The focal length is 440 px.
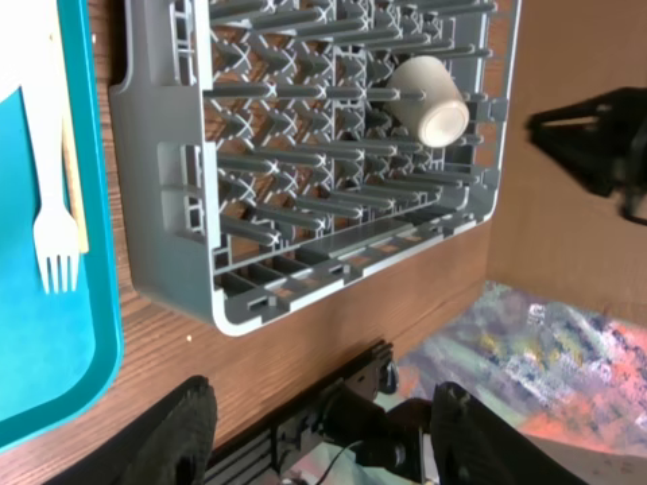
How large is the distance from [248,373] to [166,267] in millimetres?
200

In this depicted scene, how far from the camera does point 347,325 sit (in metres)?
0.588

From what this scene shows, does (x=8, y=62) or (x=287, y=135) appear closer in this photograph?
(x=8, y=62)

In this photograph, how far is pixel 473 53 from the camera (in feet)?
1.761

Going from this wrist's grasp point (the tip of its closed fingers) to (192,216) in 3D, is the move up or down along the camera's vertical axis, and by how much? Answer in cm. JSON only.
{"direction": "up", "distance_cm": 5.1}

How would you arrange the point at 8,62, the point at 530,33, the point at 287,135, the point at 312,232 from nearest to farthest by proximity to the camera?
the point at 8,62 → the point at 287,135 → the point at 312,232 → the point at 530,33

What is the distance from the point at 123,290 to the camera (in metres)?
0.341

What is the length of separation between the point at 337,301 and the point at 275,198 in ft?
0.615

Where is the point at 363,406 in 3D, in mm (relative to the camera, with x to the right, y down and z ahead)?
(45, 187, 500)

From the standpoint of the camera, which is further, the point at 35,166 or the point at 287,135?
the point at 287,135

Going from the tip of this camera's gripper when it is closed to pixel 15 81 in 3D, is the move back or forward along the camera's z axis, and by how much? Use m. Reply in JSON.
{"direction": "forward", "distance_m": 0.149}

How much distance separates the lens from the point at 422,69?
0.470 metres

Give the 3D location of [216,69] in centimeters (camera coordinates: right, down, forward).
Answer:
(-8.7, -14.1, 35.5)

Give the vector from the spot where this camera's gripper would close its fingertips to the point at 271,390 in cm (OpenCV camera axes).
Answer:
(-5.8, 13.4, 40.1)

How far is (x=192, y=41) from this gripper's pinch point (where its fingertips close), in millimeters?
219

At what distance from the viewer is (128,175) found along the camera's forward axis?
1.024 ft

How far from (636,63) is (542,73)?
146mm

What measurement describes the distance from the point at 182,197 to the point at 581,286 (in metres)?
0.807

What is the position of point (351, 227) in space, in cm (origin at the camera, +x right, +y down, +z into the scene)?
(3.3, -1.9, 52.7)

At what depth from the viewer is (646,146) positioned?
1.039 feet

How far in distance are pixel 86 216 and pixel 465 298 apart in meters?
0.771

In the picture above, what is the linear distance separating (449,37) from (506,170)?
0.387 metres

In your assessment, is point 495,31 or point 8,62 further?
point 495,31

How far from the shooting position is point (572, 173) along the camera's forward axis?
37.1 centimetres

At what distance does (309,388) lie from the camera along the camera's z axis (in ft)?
1.812

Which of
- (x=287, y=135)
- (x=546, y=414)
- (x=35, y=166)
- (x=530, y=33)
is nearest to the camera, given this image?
(x=35, y=166)

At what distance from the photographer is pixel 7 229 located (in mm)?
270
